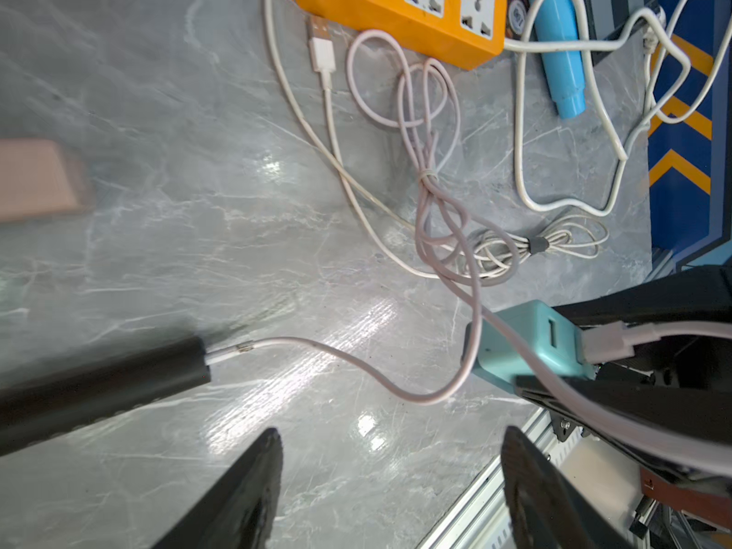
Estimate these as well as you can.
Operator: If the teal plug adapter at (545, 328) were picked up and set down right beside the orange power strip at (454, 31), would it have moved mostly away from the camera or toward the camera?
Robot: away from the camera
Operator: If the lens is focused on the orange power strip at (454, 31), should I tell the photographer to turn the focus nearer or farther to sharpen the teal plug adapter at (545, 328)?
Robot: nearer
